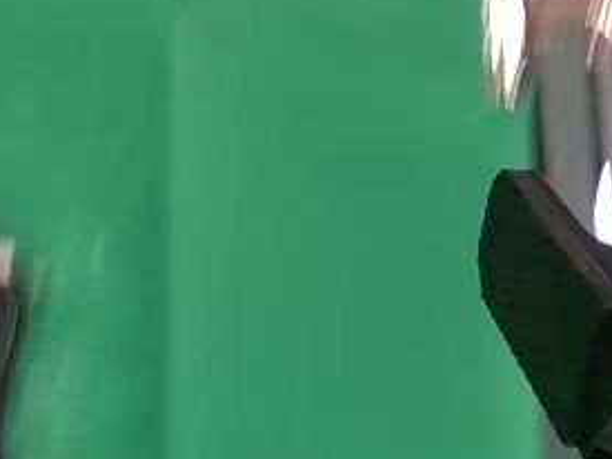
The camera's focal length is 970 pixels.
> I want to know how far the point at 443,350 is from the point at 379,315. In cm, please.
2.9 cm
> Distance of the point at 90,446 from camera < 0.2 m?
no
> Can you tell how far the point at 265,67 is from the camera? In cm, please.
39.6 cm
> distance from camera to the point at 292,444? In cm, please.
39.5 cm
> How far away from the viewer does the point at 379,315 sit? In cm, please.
40.1 cm
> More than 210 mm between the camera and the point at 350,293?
yes
